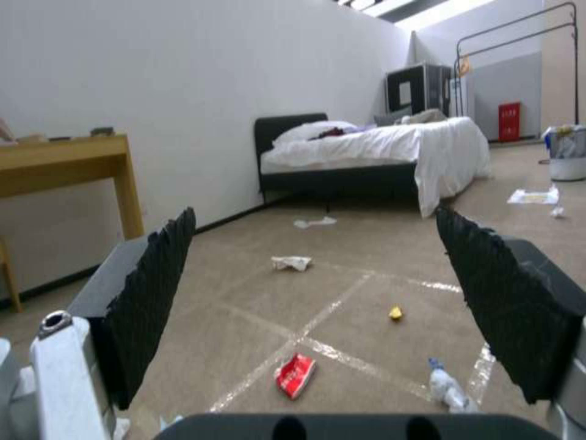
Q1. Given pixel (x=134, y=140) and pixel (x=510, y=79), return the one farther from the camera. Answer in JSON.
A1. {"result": "pixel (x=510, y=79)"}

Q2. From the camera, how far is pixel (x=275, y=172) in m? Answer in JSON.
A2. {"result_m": 3.36}

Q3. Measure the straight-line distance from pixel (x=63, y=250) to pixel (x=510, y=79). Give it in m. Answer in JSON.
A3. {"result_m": 6.74}

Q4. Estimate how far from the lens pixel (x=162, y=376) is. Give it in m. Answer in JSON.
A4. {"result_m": 1.10}

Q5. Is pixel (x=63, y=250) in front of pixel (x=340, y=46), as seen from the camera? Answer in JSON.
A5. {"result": true}

